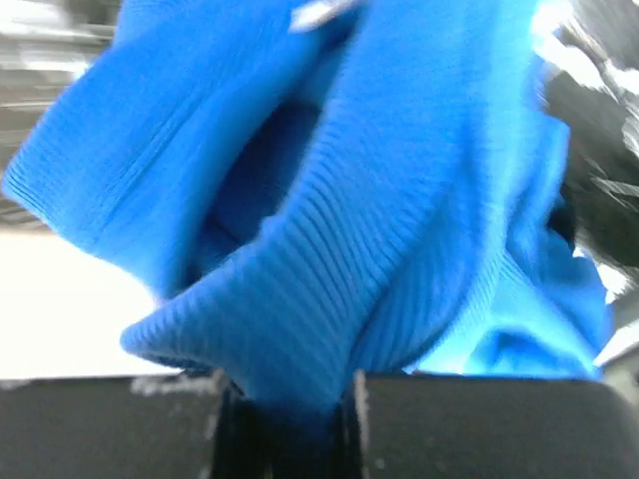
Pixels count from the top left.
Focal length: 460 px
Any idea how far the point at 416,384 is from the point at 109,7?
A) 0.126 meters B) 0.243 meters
B
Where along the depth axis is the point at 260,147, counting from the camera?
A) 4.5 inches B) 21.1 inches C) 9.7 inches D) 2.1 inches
A
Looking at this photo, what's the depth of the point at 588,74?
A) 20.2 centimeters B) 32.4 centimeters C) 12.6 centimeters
A
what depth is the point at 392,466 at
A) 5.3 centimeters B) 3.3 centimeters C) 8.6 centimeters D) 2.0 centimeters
B
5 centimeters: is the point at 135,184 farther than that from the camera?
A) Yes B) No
A
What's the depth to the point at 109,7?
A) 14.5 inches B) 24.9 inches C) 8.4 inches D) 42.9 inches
C
